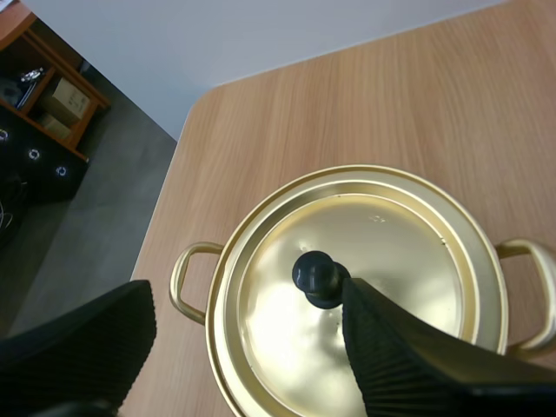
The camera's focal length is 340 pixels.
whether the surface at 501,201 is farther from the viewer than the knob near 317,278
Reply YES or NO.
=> YES
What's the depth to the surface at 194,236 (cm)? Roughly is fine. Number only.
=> 36
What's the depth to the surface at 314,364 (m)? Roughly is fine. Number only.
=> 0.18
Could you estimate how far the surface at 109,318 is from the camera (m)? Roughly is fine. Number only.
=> 0.09
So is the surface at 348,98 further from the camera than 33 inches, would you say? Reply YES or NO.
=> NO
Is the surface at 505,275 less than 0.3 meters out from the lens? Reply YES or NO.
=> YES
